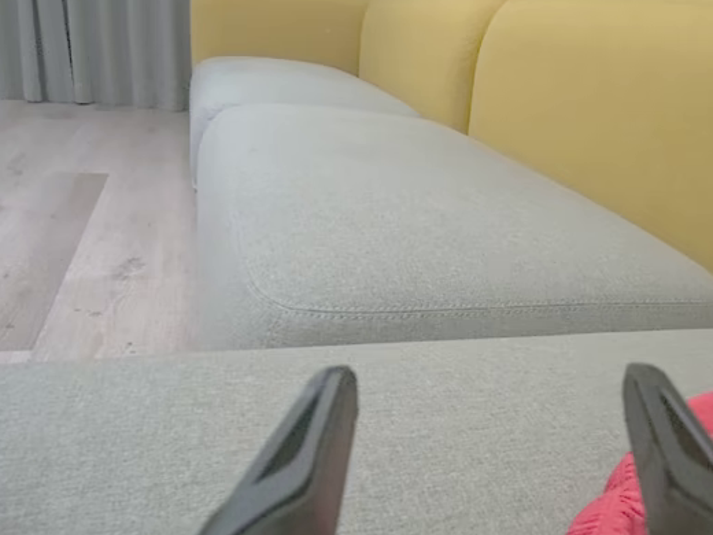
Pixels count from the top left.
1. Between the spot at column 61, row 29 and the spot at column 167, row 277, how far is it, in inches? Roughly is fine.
92
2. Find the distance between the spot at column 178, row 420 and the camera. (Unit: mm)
332
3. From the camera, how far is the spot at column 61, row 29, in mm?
3364
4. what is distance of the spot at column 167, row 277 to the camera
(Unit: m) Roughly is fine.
1.50
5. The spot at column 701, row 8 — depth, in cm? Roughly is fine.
90
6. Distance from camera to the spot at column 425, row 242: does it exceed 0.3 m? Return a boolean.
true
